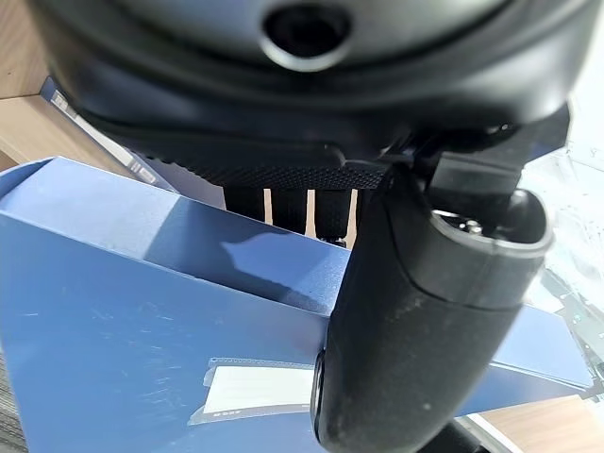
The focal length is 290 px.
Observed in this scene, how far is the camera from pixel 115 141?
2.47 inches

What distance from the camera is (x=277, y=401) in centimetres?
13.3

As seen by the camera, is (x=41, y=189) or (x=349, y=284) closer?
(x=349, y=284)

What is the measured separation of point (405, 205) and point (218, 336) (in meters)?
0.098

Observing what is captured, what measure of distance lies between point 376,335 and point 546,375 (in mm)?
111

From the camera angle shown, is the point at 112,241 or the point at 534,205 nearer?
the point at 534,205

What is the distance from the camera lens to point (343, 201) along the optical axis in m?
0.128

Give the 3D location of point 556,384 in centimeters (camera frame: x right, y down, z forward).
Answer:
(11.2, 6.8, 13.2)

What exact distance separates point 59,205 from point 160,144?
75 mm

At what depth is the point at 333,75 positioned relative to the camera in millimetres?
49

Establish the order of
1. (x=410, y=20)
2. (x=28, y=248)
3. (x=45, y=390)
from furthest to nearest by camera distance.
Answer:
1. (x=45, y=390)
2. (x=28, y=248)
3. (x=410, y=20)

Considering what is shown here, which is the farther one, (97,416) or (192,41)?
(97,416)

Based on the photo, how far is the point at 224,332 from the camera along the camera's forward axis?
0.120m

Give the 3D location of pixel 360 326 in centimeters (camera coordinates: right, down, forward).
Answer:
(1.3, 2.5, 8.1)

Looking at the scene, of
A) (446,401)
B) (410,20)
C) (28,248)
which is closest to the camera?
(410,20)

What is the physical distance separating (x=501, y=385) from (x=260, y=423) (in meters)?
0.116

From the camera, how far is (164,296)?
112mm

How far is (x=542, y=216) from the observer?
2.41 inches

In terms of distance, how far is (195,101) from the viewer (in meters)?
0.053

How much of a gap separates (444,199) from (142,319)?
0.124 m

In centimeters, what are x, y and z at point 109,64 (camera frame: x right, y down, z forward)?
(-3.6, -3.0, 5.0)

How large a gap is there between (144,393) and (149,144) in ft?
0.461

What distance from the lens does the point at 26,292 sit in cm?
11.0
